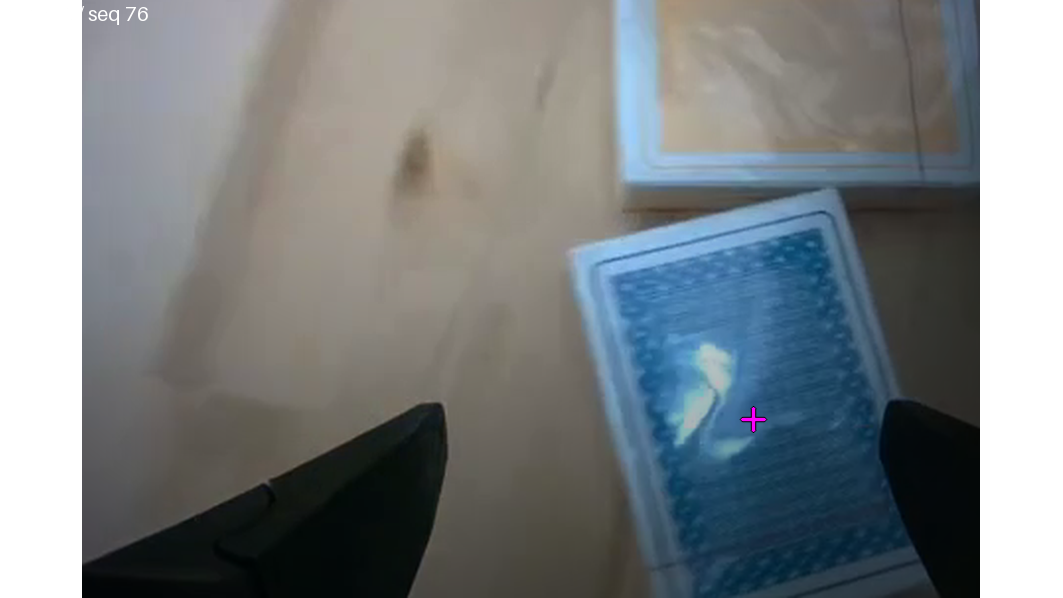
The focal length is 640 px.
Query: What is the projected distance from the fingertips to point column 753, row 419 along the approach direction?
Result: about 2.6 centimetres
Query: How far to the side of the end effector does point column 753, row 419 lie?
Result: right 2.1 centimetres
